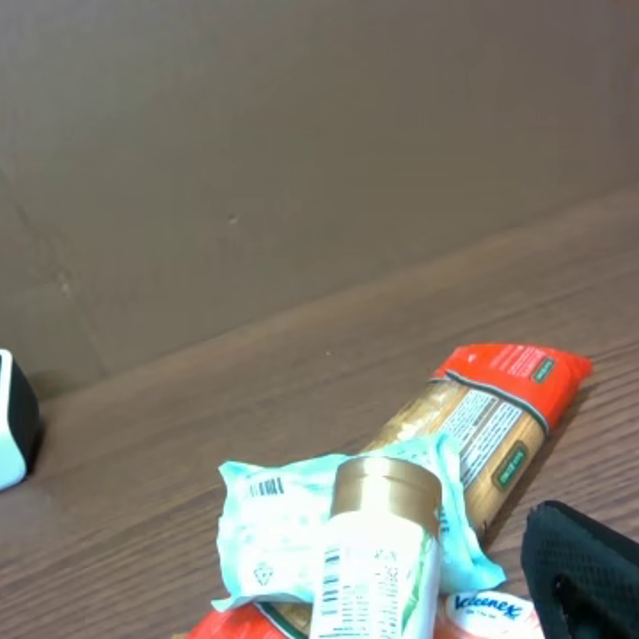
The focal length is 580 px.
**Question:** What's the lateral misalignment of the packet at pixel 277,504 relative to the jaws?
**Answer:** Just about 1.3 centimeters right.

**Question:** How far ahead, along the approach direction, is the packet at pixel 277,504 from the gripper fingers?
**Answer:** That'd be 15.2 centimeters.

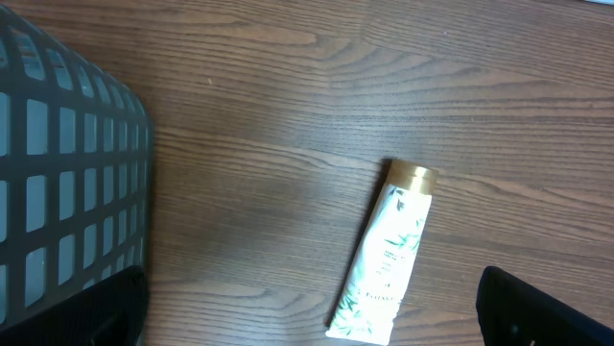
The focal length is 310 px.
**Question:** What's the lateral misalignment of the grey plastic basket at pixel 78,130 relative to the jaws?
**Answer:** Just about 13.3 centimeters left.

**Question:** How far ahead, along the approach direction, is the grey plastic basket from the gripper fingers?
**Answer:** That'd be 10.0 centimeters.

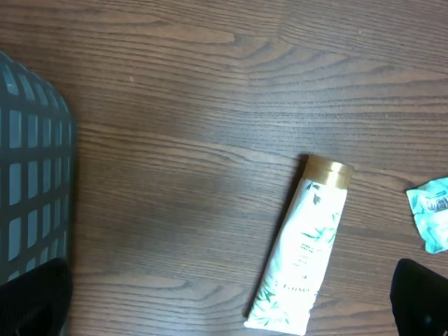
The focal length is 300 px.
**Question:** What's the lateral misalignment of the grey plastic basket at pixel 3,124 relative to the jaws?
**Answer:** Just about 13.2 centimeters left.

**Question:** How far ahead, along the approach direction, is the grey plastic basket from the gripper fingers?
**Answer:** That'd be 10.1 centimeters.

